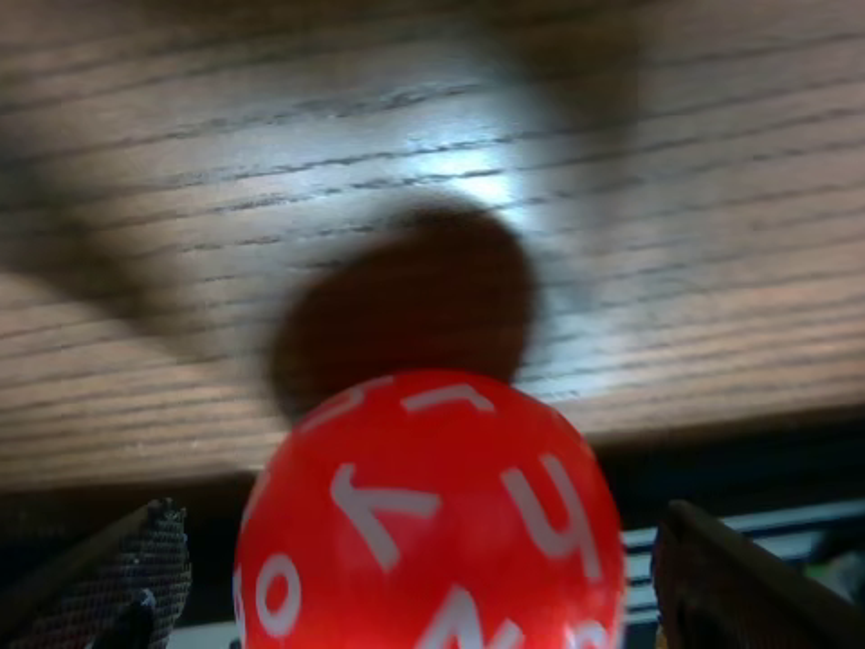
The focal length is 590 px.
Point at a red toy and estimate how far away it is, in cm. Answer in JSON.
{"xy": [429, 538], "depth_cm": 7.6}
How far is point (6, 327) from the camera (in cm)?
9.9
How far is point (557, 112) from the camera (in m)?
0.08
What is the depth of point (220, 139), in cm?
7.8
